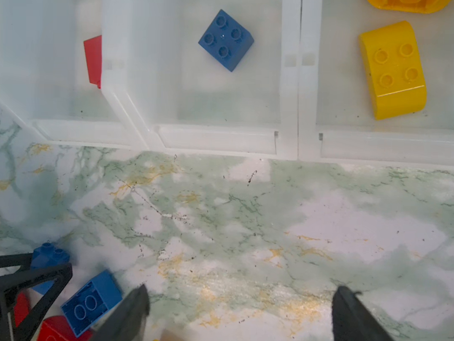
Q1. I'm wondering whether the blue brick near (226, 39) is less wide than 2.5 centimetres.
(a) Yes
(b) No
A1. (b) No

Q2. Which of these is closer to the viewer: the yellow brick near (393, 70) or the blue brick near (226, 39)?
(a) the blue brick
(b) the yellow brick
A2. (b) the yellow brick

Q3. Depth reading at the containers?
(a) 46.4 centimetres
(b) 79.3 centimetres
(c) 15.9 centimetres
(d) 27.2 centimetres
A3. (c) 15.9 centimetres

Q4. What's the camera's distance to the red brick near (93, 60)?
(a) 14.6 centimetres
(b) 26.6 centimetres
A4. (b) 26.6 centimetres

